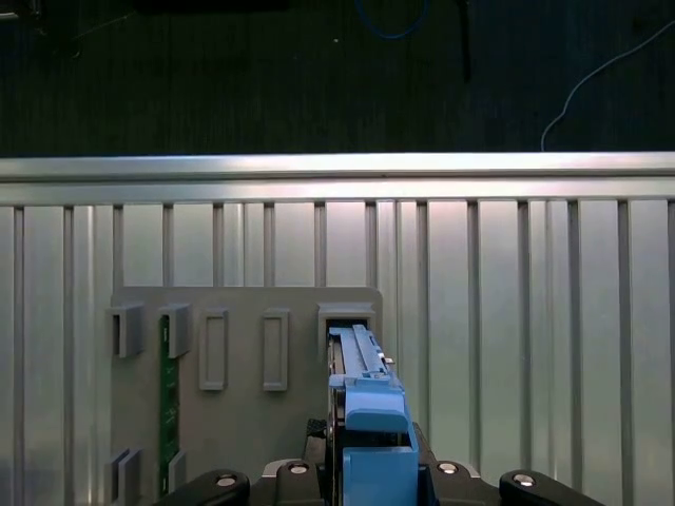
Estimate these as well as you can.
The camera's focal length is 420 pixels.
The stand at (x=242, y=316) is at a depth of 31.5 centimeters.
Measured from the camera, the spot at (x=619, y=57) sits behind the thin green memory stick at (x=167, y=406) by 86.1 centimeters.
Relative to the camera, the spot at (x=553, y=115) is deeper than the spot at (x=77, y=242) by 82.8 centimeters.
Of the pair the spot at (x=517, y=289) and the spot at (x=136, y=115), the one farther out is the spot at (x=136, y=115).
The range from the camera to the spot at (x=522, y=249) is 32.7 centimeters.
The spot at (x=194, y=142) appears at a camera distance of 116.1 centimeters.
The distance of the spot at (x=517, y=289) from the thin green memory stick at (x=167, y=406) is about 27.7 centimeters.
